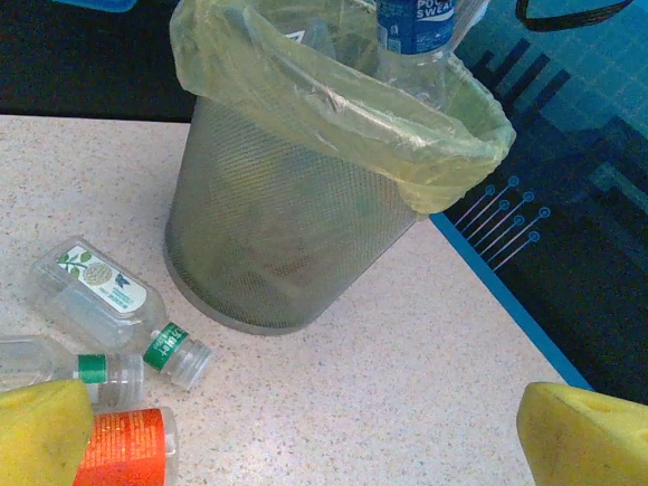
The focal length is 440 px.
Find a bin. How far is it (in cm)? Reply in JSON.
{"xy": [275, 245], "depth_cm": 35.8}
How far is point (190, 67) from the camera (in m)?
0.317
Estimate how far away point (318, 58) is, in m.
0.246
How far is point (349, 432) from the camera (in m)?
0.432
